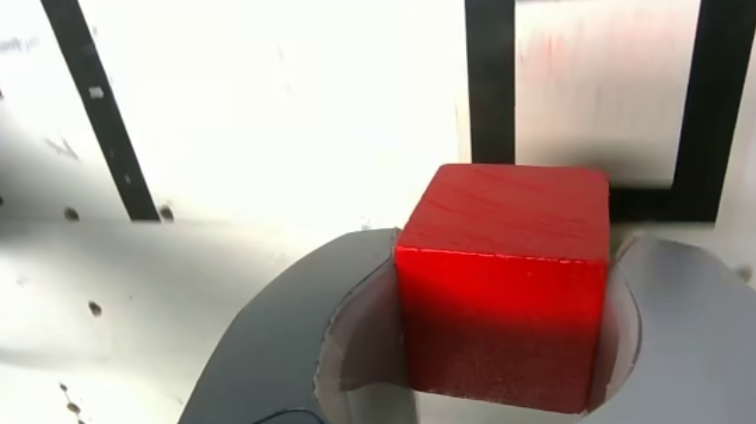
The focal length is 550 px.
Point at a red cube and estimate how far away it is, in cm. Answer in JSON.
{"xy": [528, 281], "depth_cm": 10.1}
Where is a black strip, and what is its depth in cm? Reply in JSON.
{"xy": [80, 53], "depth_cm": 25.2}
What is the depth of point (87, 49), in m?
0.250
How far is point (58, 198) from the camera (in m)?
0.304
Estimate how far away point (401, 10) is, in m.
0.207
